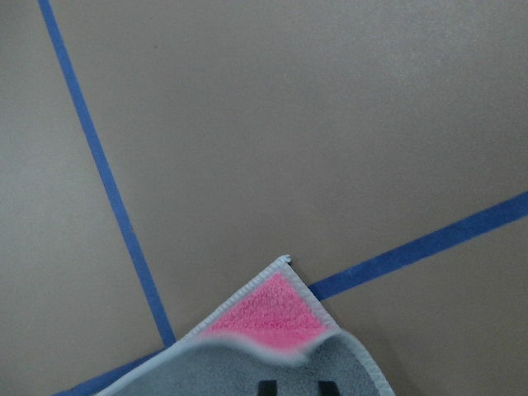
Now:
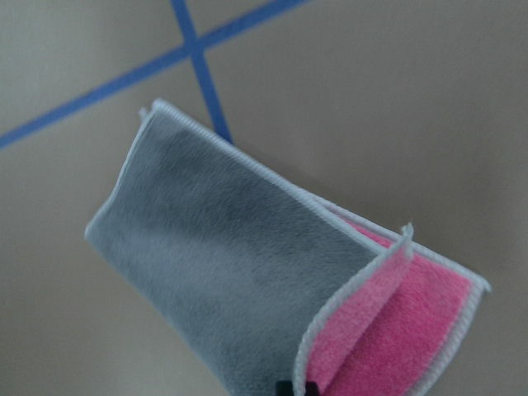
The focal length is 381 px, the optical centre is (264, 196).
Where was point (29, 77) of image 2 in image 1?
[16, 363]
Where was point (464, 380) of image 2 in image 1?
out of view
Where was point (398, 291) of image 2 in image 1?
out of view
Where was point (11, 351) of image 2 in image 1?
out of view
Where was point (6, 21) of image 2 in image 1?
out of view
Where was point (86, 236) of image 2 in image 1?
out of view
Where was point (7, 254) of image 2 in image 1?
out of view
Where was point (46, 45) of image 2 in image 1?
[32, 335]
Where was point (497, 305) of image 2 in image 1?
out of view
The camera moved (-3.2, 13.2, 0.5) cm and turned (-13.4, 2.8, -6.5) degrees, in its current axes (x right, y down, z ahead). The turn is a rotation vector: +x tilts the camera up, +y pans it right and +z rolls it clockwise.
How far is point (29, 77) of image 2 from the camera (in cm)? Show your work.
In image 1: (16, 363)
Lens distortion: small
Corrected for the turn = (16, 363) rotated by (13.4, -2.8, 6.5) degrees = (-7, 240)
Shift in y = 240 - 77 = 163 px
Pixels from centre = 240 - 196 = 44 px
Depth = (focal length * move down - pixels from centre * move ahead) / shift = (381 * 13.2 - 44 * 0.5) / 163 = (5029.2 - 22) / 163 = 5007.2 / 163 = 30.7 cm
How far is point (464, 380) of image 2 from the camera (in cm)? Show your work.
In image 1: out of view, so can't triangulate
Depth: about 22.5 cm
